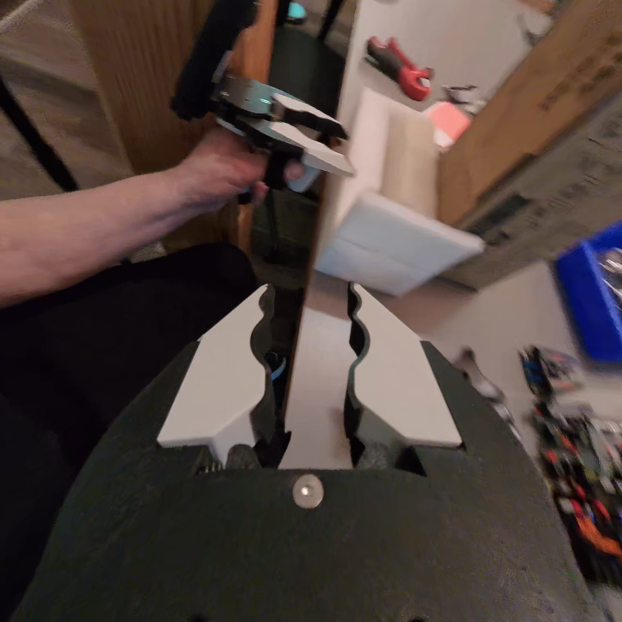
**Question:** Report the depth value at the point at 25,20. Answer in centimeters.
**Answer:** 128.2 cm

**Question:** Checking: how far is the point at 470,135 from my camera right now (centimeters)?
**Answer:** 30.0 cm

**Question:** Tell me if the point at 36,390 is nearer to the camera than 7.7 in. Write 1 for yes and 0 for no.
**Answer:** 0

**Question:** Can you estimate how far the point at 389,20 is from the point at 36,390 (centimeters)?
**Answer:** 100.2 cm

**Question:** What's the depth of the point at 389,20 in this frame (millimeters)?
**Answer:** 644 mm

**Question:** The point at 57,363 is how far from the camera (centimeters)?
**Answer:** 29.8 cm

